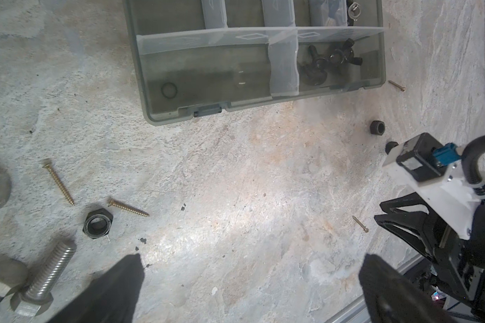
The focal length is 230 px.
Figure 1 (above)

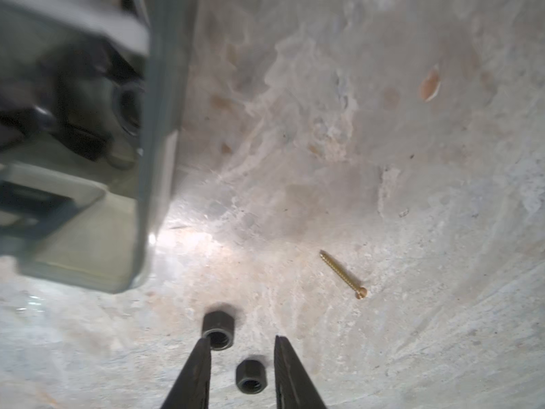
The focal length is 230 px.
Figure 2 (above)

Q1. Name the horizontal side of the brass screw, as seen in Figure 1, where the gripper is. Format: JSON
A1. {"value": "right"}

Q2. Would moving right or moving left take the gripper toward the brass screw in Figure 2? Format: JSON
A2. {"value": "right"}

